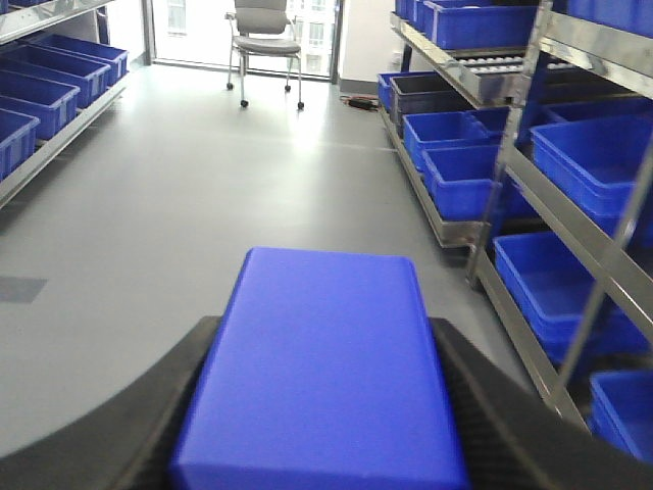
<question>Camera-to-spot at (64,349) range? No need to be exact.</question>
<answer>1.5 meters</answer>
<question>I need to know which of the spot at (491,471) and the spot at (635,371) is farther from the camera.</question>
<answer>The spot at (635,371)</answer>
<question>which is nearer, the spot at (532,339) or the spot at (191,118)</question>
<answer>The spot at (532,339)</answer>
